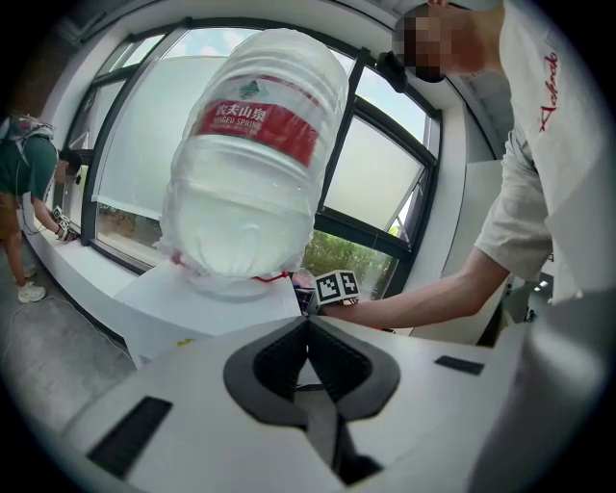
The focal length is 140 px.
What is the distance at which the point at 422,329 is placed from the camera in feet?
2.536

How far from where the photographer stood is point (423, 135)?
0.940 meters

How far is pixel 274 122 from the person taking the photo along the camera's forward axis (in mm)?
136

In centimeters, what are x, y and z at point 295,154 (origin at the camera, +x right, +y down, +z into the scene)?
(-1.6, -11.3, 16.2)

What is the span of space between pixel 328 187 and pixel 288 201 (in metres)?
0.669

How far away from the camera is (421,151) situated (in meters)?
0.865

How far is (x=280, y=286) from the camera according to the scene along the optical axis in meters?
0.323

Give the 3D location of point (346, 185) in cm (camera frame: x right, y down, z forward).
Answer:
(25.4, -40.8, 91.6)

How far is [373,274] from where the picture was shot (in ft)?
4.029

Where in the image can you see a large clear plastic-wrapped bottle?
(251, 164)

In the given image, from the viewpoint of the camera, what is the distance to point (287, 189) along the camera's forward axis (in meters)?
0.177

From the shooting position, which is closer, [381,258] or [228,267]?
[228,267]

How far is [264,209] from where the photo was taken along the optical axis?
17.0 centimetres

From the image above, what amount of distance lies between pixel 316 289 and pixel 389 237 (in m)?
0.828

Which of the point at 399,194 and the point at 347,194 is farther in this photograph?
the point at 399,194

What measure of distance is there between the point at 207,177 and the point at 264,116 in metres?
0.096

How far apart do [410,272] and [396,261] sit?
0.522 ft

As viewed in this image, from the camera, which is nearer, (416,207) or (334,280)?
(334,280)
